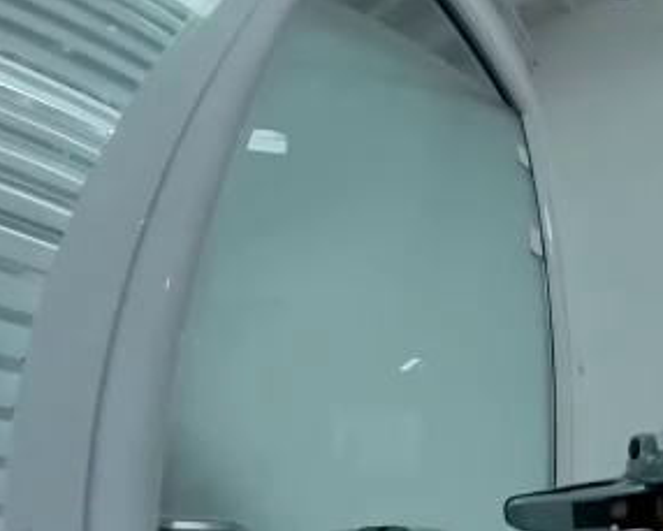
[request] Give an estimate of the distance between the door at column 344, row 307 and pixel column 494, row 119. Roughly is fine.
[reply] 929 mm
[request] What's the range from the camera to the door at column 344, row 307? Roughly is fine.
[reply] 616 mm
[request] By how much does the camera's distance to pixel column 580, row 119 exceed its distance to pixel column 427, row 323? Roughly is fine.
[reply] 686 mm
[request] Estimate the distance that separates pixel column 427, row 323 and pixel column 569, row 131. Roughly is fine.
[reply] 1316 mm
[request] depth of pixel column 494, row 119
Roughly is fine.
[reply] 1125 mm
[request] Please estimate how far pixel column 615, row 193 lies from pixel column 61, row 444. Roughly is fine.
[reply] 1546 mm
